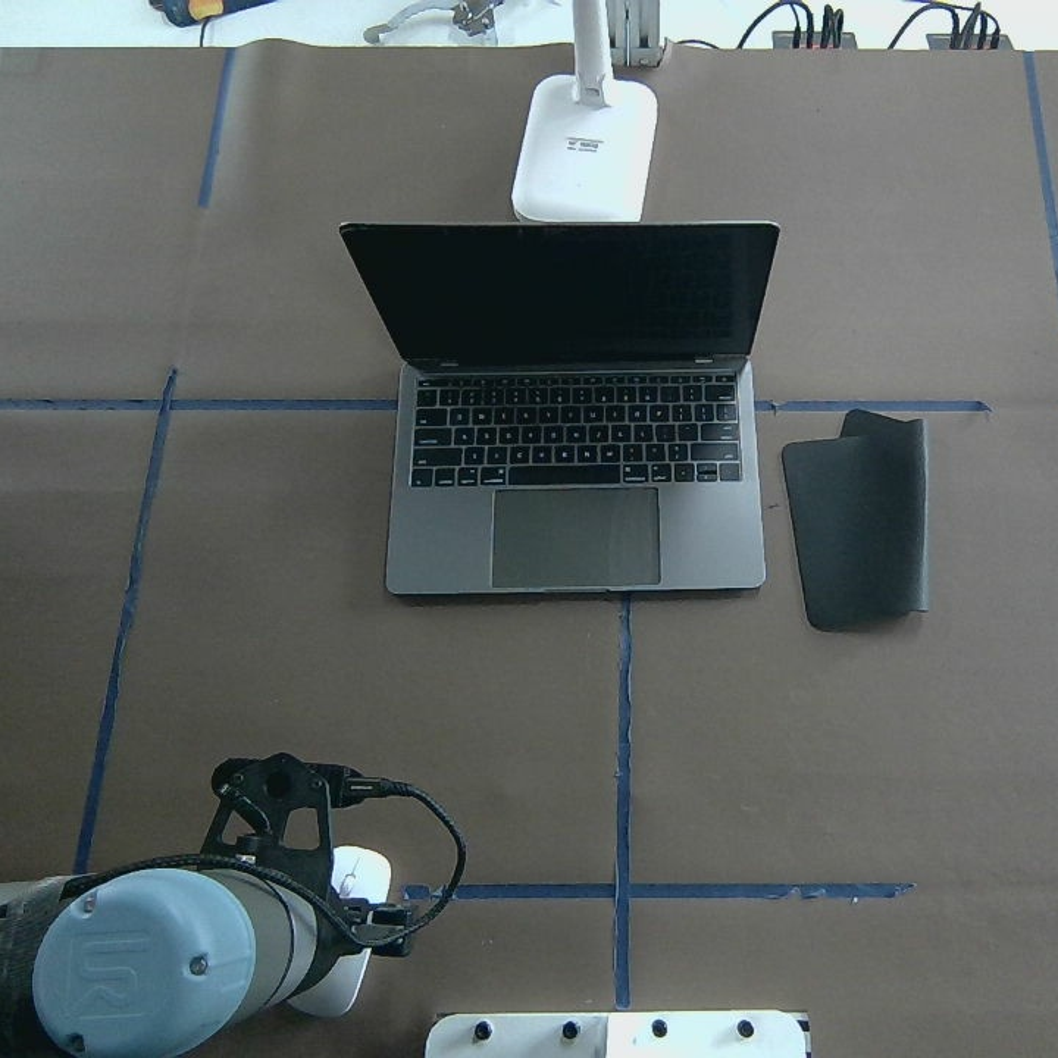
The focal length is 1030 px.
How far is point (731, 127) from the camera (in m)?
1.007
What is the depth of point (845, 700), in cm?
80.7
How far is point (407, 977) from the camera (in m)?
0.735
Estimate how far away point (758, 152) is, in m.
0.994
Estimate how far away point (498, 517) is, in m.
0.851
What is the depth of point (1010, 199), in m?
0.980
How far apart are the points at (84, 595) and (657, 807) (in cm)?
49.0
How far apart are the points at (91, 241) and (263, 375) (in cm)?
22.4
